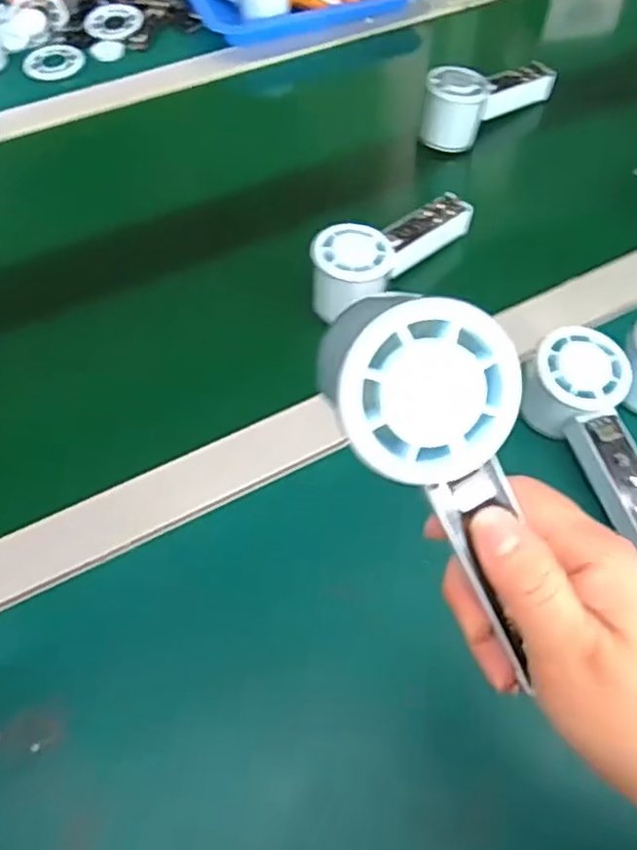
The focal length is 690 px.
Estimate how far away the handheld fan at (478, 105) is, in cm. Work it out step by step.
Edges: (423, 99), (551, 93)
Physical span ≈ 12.2 cm
Span in the image = √((551 - 423)² + (99 - 93)²) = 128 px
Distance from the camera = focal length · physical span / span in the image = 690 · 12.2 / 128 = 65.8 cm
